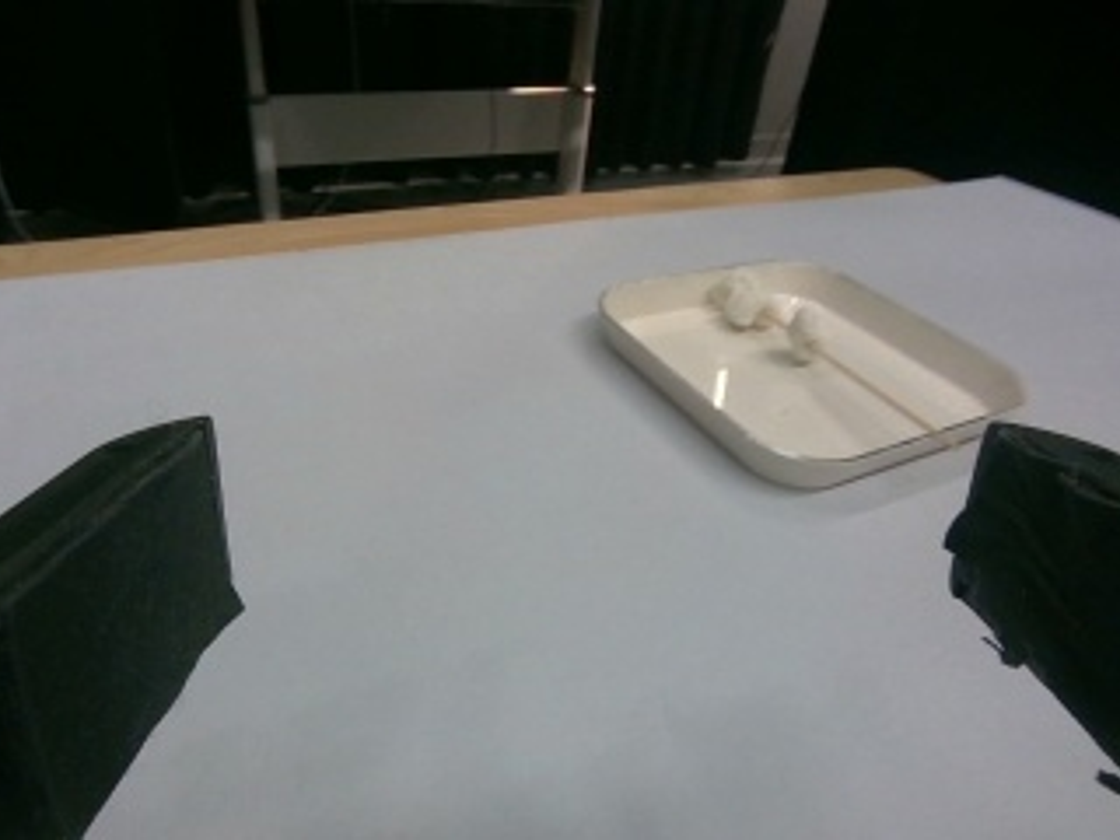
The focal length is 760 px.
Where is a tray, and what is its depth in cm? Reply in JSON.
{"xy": [901, 442], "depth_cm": 28.1}
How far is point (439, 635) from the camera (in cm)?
21.6
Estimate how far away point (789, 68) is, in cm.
266.4
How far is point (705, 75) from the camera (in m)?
2.481
